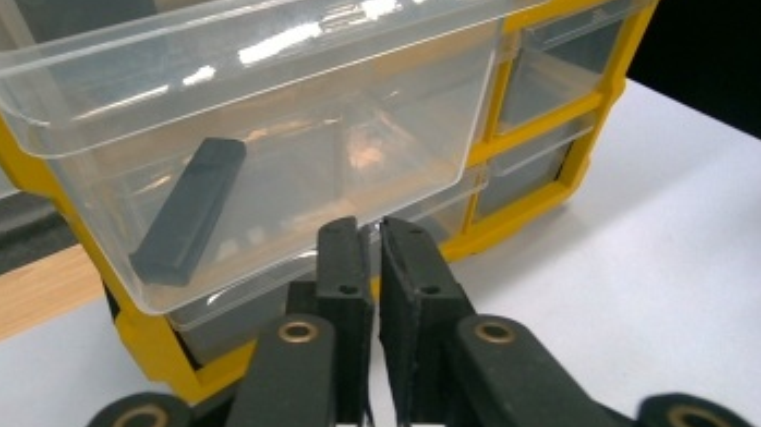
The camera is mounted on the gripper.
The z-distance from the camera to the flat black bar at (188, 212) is 11.9 centimeters.
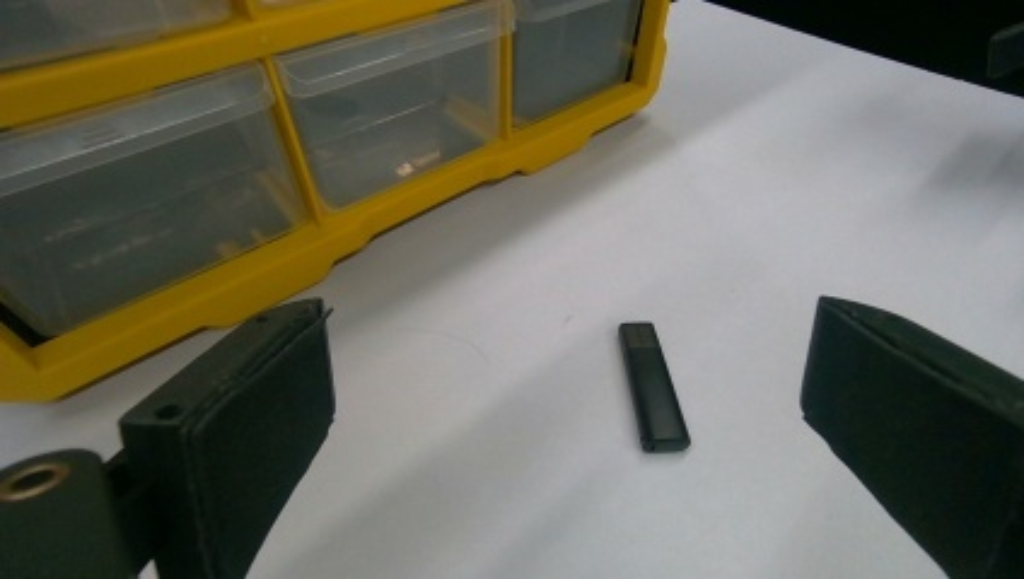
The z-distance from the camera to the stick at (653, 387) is 21.4 centimeters.
